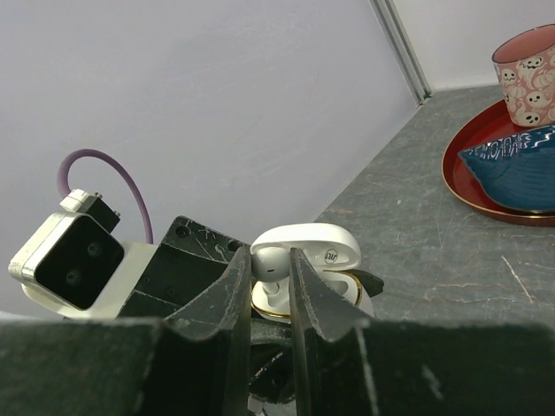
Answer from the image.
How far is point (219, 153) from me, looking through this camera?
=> 663 mm or so.
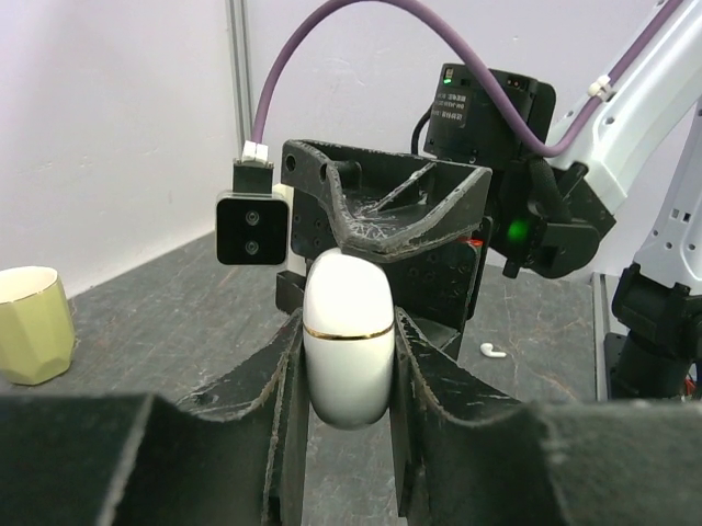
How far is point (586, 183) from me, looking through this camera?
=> 275 mm or so.
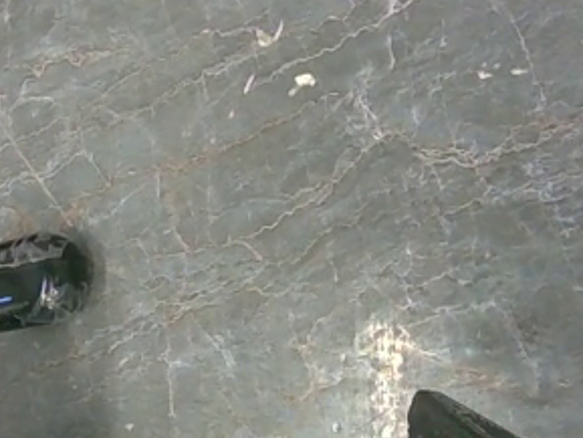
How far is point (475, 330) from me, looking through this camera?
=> 263 mm or so.
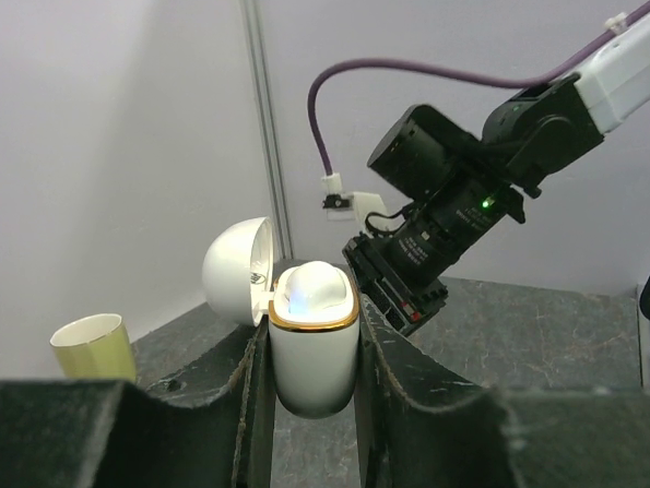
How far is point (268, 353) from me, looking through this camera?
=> 106 mm or so.
